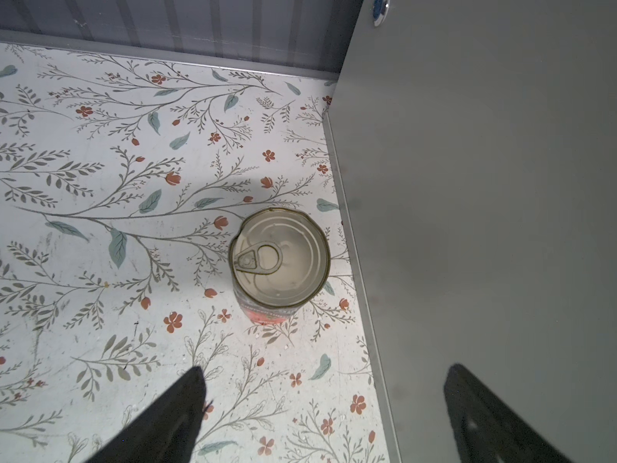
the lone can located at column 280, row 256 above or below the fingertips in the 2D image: Above.
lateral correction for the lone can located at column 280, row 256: Left.
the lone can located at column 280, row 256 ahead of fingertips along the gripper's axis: 10.2 cm.
